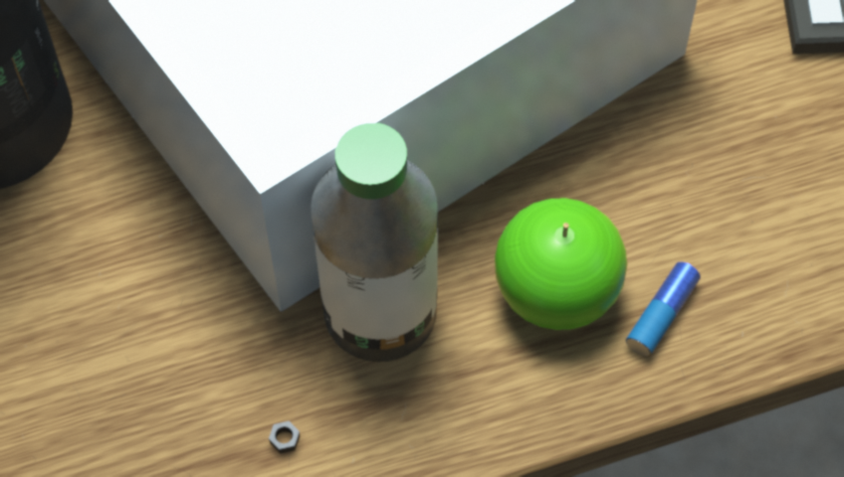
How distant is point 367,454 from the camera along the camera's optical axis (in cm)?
84.0

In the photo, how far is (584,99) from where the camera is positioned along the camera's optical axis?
909mm

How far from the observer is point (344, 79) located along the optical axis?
0.936 m

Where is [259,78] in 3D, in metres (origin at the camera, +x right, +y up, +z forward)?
(-0.086, 0.085, 0.936)

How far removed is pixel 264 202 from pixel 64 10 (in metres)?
0.218

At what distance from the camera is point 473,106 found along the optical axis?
835 mm

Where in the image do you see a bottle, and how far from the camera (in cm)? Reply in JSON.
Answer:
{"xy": [376, 246], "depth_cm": 76.3}

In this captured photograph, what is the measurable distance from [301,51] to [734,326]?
27.2 cm

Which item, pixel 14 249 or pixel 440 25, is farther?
pixel 440 25

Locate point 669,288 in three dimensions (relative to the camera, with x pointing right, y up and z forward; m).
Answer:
(0.121, -0.025, 0.865)

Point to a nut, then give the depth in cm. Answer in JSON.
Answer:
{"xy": [284, 428], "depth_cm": 84.2}

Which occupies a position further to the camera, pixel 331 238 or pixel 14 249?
pixel 14 249

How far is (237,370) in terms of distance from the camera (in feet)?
2.824

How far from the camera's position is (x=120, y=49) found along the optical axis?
857 mm

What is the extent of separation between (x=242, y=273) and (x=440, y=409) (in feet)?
0.405

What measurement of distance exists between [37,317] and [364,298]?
0.593ft

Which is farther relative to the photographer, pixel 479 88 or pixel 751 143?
pixel 751 143

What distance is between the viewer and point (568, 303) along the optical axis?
0.828 metres

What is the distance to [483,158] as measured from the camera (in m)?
0.886
